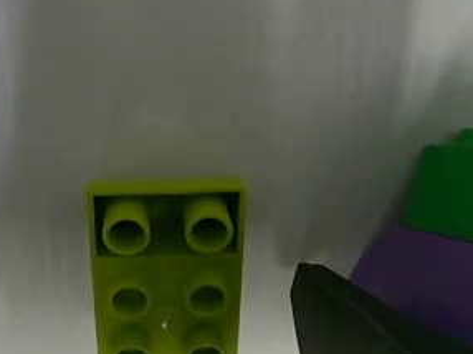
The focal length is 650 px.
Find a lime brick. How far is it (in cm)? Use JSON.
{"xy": [164, 235], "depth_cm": 13.1}
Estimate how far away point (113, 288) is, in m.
0.133
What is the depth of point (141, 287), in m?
0.133
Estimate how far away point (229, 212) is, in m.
0.131
